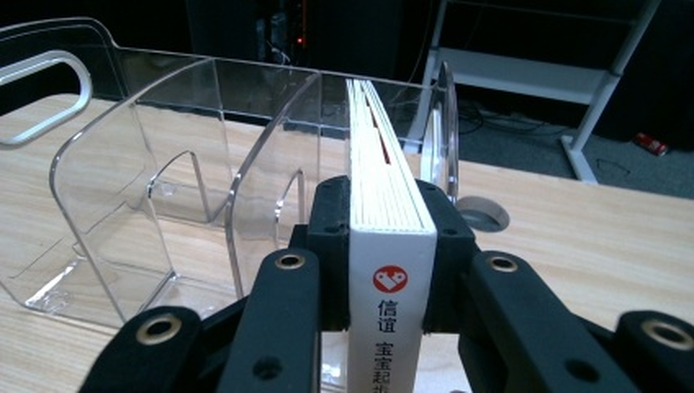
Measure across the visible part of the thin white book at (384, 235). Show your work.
True span ≈ 1.8 cm
Edges: (349, 235), (436, 235)
Span in the image = 436 − 349 = 87 px
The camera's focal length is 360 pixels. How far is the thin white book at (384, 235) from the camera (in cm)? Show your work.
Distance from the camera = focal length × true span / span in the image = 360 × 1.8 / 87 = 7.4 cm
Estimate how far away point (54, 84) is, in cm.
22.6
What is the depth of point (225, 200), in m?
0.296
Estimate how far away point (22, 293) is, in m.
0.226
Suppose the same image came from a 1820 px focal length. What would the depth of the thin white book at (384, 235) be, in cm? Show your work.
Distance from the camera = focal length × true span / span in the image = 1820 × 1.8 / 87 = 37.7 cm
